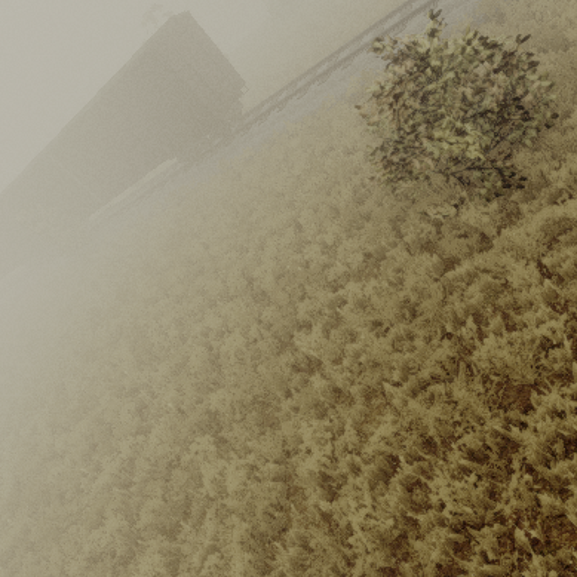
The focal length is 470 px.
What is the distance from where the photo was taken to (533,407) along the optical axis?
5.56m

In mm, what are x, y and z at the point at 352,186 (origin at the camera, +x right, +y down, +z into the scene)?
(1491, -2445, 11258)

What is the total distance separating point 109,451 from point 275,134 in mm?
11949

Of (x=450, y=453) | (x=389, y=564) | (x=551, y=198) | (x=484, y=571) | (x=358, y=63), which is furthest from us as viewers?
(x=358, y=63)

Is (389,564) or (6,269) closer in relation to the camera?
(389,564)

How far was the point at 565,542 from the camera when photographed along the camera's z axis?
15.0 feet

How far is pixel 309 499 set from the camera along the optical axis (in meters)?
6.44

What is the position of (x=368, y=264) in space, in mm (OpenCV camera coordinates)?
(1470, -456, 8873)

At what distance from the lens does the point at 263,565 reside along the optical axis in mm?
6184

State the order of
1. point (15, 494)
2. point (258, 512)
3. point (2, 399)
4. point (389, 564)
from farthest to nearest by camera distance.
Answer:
point (2, 399)
point (15, 494)
point (258, 512)
point (389, 564)

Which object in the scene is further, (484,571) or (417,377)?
(417,377)

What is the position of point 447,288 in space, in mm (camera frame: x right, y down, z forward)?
(2302, -12, 7024)

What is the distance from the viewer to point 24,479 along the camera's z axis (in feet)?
40.6

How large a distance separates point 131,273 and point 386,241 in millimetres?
12588

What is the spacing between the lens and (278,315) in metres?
9.36

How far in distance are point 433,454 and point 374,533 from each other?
1.17 meters

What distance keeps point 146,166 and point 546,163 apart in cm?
1835

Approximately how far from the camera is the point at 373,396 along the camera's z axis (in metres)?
7.14

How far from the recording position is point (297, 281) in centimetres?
960

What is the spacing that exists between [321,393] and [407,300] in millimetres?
2166

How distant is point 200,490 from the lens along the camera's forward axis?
23.9ft

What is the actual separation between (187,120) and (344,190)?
11279 mm

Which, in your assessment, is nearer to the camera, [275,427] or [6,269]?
[275,427]
